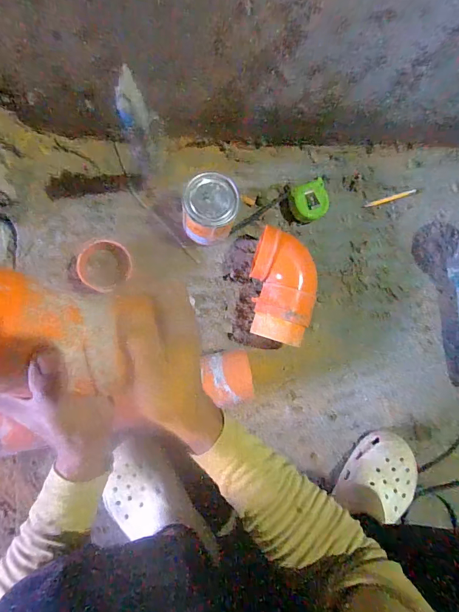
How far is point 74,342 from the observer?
0.261 metres

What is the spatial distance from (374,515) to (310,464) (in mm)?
117

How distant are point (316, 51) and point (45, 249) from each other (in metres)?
0.523

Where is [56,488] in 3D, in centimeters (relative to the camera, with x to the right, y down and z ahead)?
(-15.0, 15.8, 31.6)

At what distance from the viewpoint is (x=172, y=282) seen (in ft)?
2.002

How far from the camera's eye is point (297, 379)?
0.628m

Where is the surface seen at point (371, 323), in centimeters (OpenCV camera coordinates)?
(25.0, 3.2, 64.5)

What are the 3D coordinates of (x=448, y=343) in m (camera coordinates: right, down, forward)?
(0.371, 0.063, 0.617)

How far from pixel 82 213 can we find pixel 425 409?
0.666 metres

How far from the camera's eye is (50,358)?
24.7 centimetres

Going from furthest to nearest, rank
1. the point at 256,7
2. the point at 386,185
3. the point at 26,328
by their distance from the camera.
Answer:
the point at 386,185, the point at 256,7, the point at 26,328

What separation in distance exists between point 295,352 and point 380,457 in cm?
21.7

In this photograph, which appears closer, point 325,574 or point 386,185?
point 325,574

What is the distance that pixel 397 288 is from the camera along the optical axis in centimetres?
64.1

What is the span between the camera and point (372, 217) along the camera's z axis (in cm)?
65.3

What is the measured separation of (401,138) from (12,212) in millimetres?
648

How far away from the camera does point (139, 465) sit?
0.546 meters

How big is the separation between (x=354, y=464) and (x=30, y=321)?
1.803ft

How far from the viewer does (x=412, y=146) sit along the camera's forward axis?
616 millimetres

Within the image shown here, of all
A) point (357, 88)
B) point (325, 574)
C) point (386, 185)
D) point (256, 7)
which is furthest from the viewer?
point (386, 185)

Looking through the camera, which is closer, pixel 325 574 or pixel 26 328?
pixel 26 328

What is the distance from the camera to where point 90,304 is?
0.286m

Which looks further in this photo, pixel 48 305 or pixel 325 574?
pixel 325 574
